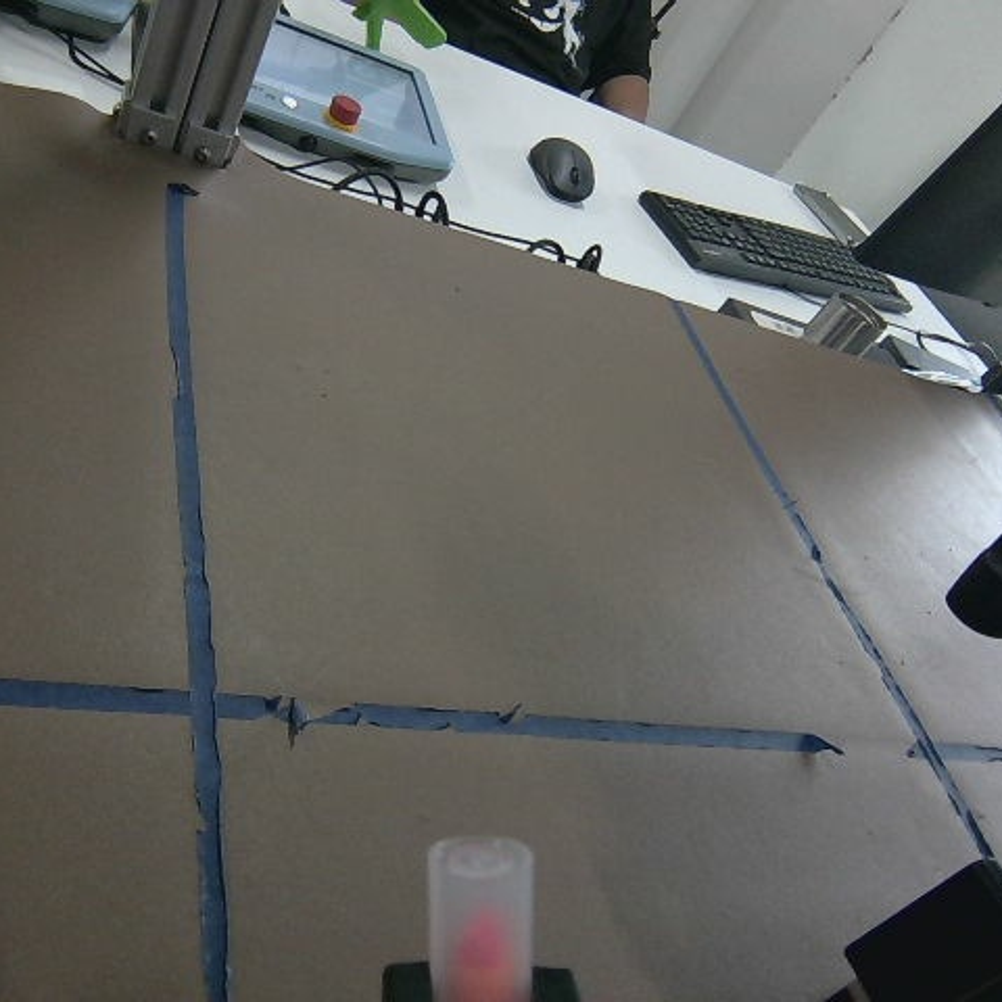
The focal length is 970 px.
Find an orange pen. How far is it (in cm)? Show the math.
Location: (481, 919)
Edge pixels: (428, 919), (533, 919)
Size in pixels = 533 - 428 = 105 px
Actual size: about 1.6 cm
Distance = focal length * actual size / size in pixels = 970 * 1.6 / 105 = 14.8 cm
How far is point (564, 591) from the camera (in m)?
0.475
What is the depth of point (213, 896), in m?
0.302
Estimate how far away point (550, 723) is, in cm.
41.3
